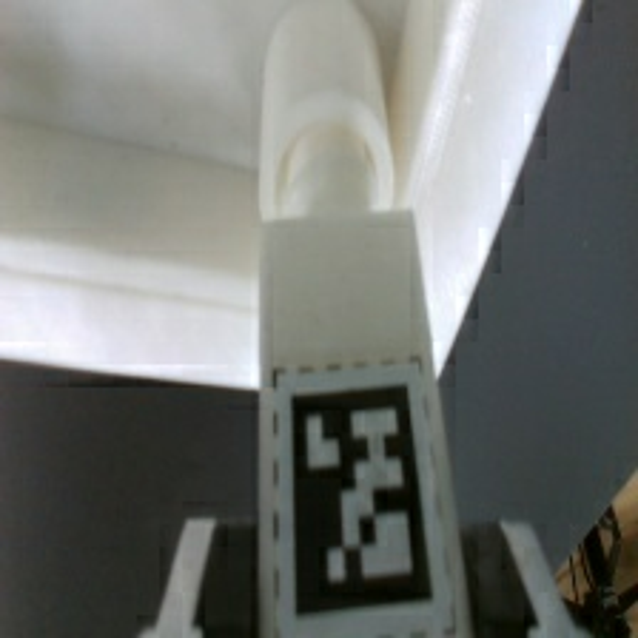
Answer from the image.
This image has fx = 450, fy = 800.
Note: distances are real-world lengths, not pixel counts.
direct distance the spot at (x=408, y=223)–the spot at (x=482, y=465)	6.9 inches
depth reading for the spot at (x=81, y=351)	5.0 inches
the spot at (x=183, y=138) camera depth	5.2 inches
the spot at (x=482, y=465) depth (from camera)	9.2 inches
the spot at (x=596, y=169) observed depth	5.9 inches
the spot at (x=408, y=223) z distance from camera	3.1 inches
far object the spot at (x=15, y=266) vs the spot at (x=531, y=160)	the spot at (x=531, y=160)
